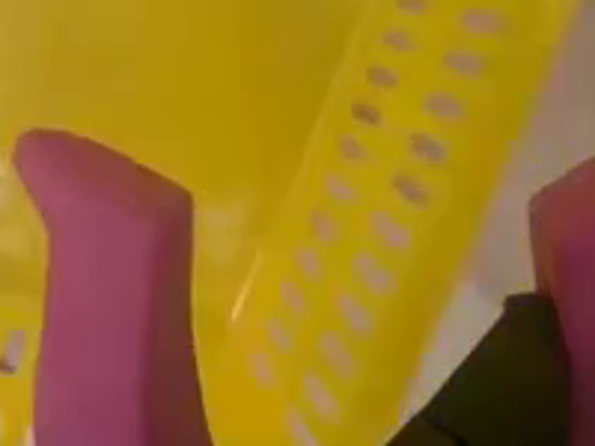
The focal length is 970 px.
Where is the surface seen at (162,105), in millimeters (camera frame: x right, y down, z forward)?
(-23, -21, 181)

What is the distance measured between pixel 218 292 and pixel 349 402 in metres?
0.05

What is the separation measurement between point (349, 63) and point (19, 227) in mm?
64

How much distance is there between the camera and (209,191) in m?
0.19

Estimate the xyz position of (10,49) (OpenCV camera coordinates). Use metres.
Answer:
(-0.046, -0.029, 0.174)

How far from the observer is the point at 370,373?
0.469 ft

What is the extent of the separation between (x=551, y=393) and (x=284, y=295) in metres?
0.10

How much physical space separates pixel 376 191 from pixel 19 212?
0.06m

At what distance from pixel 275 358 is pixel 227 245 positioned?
0.083 ft

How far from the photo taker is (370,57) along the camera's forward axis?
175mm

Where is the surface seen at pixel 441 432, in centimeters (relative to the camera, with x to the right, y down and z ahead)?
(1.1, 1.5, 7.1)

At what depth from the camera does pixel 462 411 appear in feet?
0.24

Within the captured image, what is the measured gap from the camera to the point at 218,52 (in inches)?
7.08

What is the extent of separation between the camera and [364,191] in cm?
16.2

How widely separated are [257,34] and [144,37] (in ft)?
0.06

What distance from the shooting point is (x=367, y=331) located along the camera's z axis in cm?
14.7

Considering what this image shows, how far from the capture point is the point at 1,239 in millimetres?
182

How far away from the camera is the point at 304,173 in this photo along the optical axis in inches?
7.29
